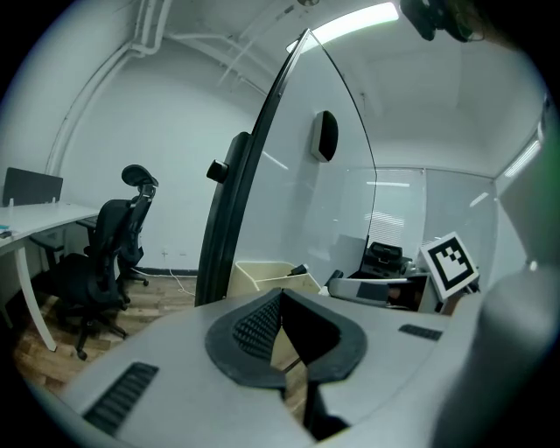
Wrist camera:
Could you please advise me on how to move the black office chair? Hold it by the backrest and roll it slowly on its casters.
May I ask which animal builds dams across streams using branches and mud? The beaver
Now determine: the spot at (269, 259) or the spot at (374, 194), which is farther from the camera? The spot at (374, 194)
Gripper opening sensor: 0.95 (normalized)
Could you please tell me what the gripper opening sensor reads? The gripper opening sensor reads 0.95 (normalized).
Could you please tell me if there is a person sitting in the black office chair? No, it's empty.
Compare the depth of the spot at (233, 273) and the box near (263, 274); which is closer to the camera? The spot at (233, 273)
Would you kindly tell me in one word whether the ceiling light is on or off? On
